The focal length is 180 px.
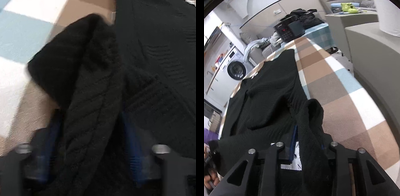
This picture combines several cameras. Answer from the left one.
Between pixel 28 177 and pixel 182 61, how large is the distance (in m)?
0.228

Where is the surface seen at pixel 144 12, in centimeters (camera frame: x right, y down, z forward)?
(7.6, -13.4, 25.9)

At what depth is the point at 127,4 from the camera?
0.841 ft

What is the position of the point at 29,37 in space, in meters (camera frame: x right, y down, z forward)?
(-0.079, -0.068, 0.189)

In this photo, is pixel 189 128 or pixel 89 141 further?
pixel 189 128

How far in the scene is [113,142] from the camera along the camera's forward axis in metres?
0.134

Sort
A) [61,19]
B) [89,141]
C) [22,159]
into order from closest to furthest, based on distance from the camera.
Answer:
[22,159], [89,141], [61,19]

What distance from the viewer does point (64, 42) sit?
12.4 centimetres

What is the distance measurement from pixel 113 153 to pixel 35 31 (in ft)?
0.524

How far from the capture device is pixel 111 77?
4.83 inches

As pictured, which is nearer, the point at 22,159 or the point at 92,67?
the point at 22,159

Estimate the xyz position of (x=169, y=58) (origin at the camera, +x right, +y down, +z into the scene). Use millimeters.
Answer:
(94, -49, 220)

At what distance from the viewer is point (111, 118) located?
11.4 centimetres

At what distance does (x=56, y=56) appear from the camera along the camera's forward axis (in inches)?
4.98

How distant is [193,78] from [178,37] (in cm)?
8.1

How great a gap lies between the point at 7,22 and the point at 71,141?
0.561ft

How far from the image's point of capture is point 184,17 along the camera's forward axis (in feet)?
1.022

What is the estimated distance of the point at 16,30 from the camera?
18.7 centimetres

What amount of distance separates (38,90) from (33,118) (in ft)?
0.092

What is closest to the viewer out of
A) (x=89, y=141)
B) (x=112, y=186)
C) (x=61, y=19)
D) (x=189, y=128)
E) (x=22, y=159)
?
(x=22, y=159)

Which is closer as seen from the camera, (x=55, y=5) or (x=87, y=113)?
(x=87, y=113)

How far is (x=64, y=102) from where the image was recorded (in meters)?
0.138

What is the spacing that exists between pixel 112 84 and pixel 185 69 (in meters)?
0.149
